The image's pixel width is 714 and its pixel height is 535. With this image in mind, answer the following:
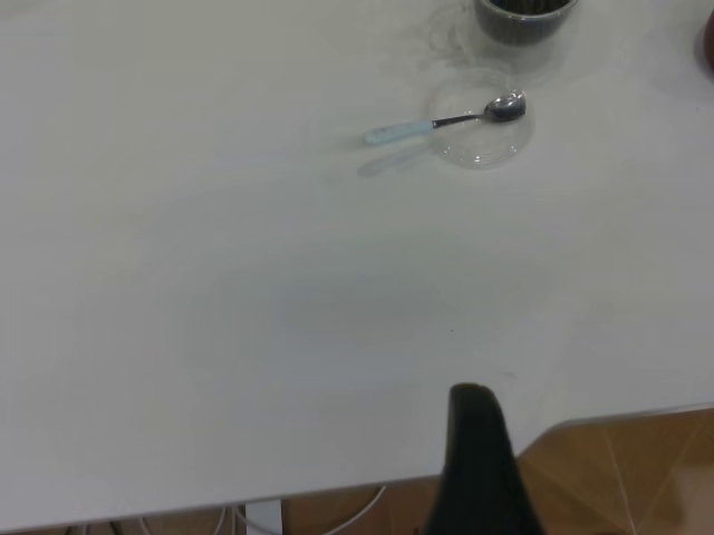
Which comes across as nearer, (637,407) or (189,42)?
(637,407)

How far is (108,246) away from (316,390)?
0.634ft

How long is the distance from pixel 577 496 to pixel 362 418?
1.05 m

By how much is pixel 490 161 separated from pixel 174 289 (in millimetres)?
259

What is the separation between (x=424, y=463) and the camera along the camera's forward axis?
17.44 inches

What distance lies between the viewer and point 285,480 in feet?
1.45

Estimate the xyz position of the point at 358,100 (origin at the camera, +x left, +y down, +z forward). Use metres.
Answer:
(0.005, -0.144, 0.563)

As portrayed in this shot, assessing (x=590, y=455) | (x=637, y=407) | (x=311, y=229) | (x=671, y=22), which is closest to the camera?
(x=637, y=407)

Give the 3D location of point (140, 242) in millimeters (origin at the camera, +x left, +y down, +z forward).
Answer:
(168, -25, 514)

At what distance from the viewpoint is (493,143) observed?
0.54m

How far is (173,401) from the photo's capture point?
1.523 ft

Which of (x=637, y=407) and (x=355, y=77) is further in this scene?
(x=355, y=77)

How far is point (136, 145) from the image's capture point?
0.55m

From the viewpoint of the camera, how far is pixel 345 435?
45.1 centimetres

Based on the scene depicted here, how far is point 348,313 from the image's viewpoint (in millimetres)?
487

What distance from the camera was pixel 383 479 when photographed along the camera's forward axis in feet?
1.44

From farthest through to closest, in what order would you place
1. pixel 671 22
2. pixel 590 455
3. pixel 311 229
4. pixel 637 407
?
pixel 590 455, pixel 671 22, pixel 311 229, pixel 637 407

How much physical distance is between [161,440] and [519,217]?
299mm

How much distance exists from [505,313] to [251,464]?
0.20 meters

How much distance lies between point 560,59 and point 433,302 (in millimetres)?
245

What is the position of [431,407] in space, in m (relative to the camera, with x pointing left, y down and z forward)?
(-0.044, 0.088, 0.458)

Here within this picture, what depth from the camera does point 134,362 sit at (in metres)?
0.48

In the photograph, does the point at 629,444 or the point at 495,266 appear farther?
the point at 629,444
